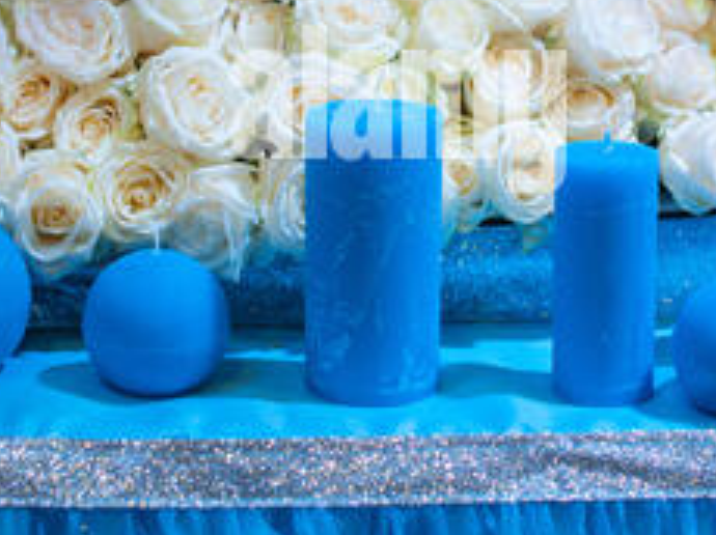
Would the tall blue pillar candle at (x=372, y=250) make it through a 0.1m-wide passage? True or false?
True
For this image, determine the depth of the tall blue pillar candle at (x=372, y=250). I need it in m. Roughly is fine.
~1.3m
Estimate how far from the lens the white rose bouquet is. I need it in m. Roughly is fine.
~1.4m
